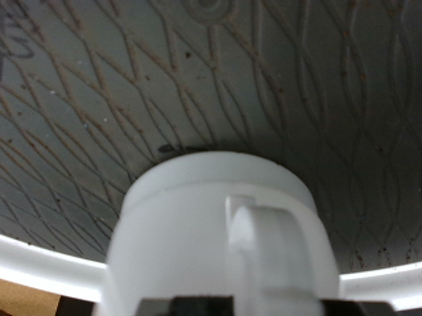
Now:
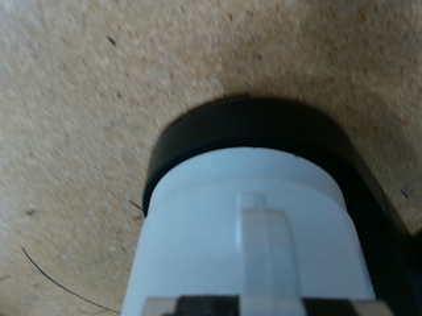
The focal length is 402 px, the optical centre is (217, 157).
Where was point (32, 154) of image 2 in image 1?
out of view
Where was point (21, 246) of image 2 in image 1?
out of view
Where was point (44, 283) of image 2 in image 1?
out of view
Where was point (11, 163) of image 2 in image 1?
out of view
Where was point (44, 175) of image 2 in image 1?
out of view
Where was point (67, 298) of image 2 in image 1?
out of view
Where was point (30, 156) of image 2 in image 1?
out of view
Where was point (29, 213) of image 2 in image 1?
out of view
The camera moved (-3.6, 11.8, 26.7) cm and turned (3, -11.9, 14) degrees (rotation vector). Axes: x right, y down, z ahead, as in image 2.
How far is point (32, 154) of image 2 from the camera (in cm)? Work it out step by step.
Same point in image 1: out of view, so can't triangulate
Estimated depth ≈ 23.2 cm
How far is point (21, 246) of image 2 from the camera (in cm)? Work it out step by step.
Same point in image 1: out of view, so can't triangulate
Estimated depth ≈ 31.0 cm
